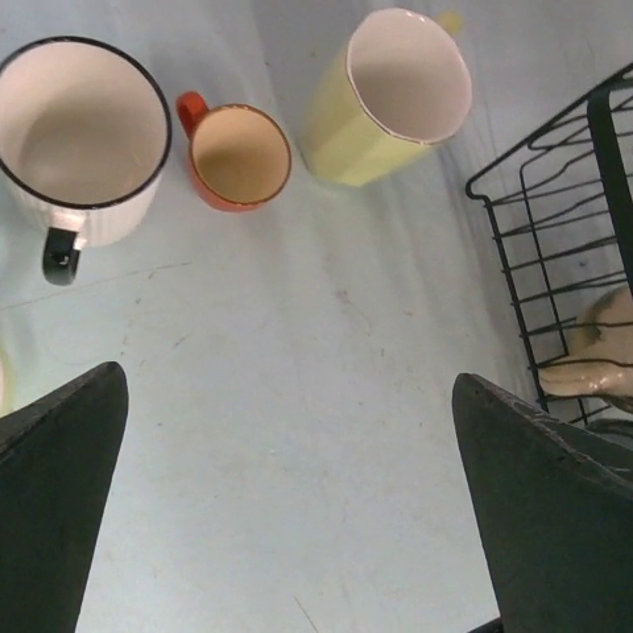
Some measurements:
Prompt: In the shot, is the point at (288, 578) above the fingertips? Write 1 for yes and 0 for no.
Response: 0.

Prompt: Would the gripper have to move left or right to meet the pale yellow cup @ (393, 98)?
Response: Easy: right.

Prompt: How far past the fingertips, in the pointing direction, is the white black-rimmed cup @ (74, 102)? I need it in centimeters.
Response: 22.5 cm more.

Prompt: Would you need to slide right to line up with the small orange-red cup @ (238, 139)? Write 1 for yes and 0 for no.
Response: 0

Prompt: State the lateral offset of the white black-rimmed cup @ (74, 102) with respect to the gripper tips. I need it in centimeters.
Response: Probably 12.5 cm to the left.

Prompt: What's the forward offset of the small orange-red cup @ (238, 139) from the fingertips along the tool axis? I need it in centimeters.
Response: Looks like 24.5 cm.

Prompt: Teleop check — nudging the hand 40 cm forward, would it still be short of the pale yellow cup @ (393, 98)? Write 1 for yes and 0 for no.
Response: 0

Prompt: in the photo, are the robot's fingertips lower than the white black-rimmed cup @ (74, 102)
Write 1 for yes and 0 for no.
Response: 1.

